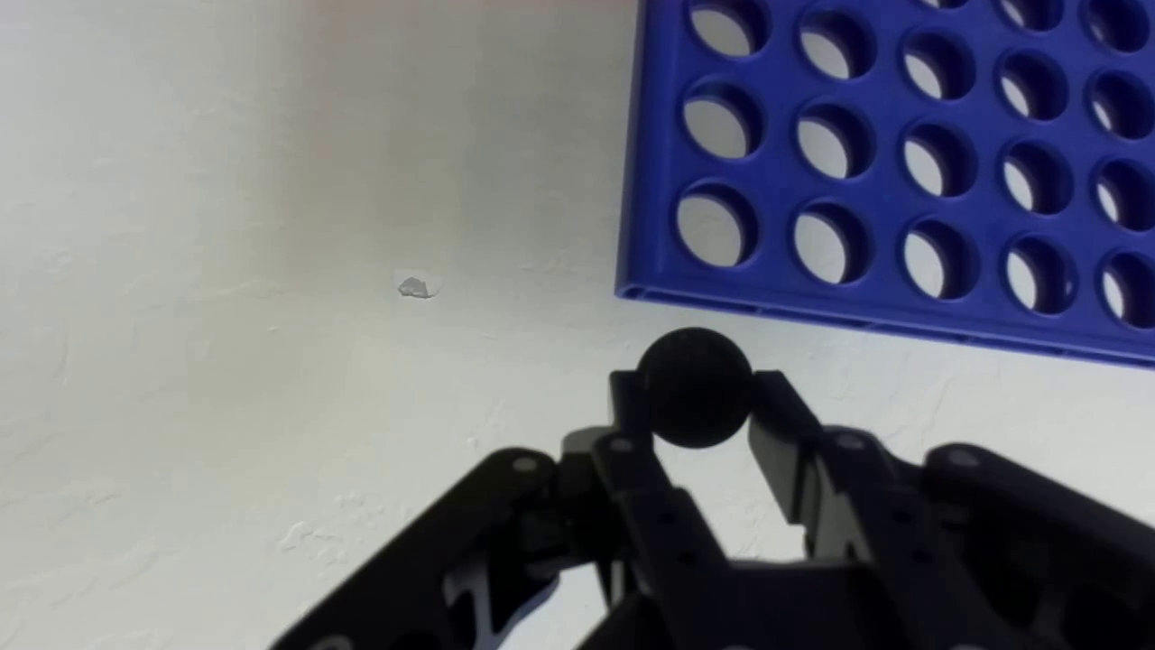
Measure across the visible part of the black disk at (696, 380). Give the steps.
True size ≈ 3.1 cm
Opposite edges: (685, 327), (710, 446)
Size in pixels = √((710 − 685)² + (446 − 327)²) = 122 px
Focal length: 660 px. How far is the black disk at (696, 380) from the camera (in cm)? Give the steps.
Distance from the camera = focal length × true size ÷ size in pixels = 660 × 3.1 ÷ 122 = 16.8 cm
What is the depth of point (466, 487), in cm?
11.1
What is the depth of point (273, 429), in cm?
25.8
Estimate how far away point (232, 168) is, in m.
0.268
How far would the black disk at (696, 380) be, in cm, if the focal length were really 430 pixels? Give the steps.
Distance from the camera = focal length × true size ÷ size in pixels = 430 × 3.1 ÷ 122 = 10.9 cm
